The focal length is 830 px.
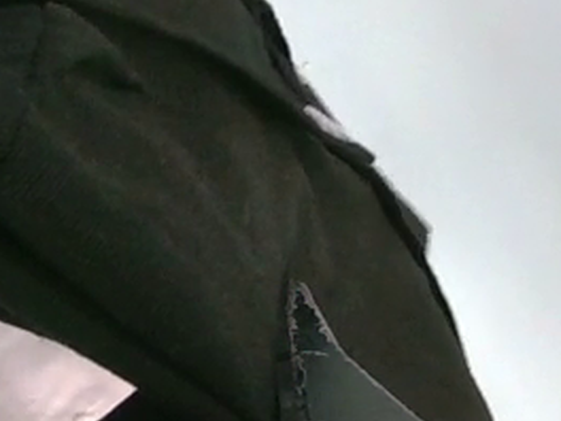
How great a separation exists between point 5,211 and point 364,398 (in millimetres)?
44

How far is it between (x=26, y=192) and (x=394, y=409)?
0.046 m

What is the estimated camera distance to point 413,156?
1.263 ft

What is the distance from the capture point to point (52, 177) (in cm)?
9.1

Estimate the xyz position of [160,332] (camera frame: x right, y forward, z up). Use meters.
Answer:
(-0.013, 0.093, -0.013)

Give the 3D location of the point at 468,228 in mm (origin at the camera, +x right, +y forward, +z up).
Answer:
(87, 387, -8)

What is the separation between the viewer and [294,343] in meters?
0.112

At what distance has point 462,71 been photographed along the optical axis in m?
0.391

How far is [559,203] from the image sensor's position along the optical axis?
39.4 cm

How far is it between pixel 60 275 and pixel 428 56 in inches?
12.66

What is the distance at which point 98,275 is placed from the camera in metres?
0.091

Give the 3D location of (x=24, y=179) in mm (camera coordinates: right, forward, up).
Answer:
(-28, 89, 3)

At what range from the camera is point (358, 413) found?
89 mm

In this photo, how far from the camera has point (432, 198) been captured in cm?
38.5

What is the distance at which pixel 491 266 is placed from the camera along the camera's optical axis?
388 millimetres

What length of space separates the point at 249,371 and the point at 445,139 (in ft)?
1.005

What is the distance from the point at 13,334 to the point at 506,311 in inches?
8.62

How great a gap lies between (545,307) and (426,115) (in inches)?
4.15
